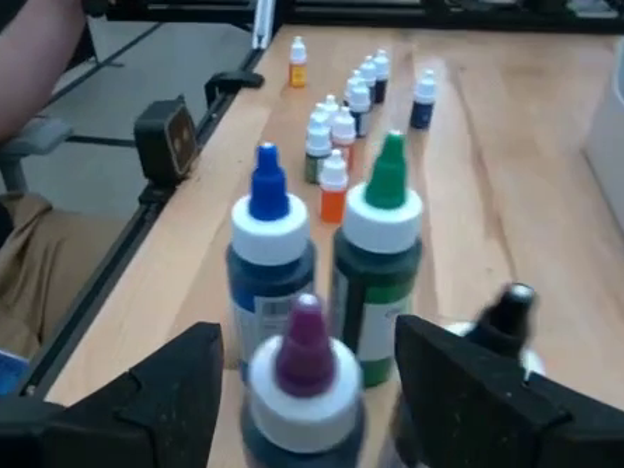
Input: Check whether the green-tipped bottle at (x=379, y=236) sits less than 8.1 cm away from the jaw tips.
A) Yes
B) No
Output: A
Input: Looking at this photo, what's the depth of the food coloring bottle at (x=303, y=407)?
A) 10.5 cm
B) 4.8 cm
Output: A
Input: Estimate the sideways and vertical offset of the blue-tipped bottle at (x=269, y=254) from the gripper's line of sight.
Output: Left: 1.0 cm and up: 0.0 cm.
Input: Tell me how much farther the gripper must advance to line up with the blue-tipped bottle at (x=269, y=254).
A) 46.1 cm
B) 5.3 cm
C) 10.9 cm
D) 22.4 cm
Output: B
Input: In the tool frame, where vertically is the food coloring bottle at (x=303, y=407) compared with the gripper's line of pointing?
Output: Down: 1.4 cm.
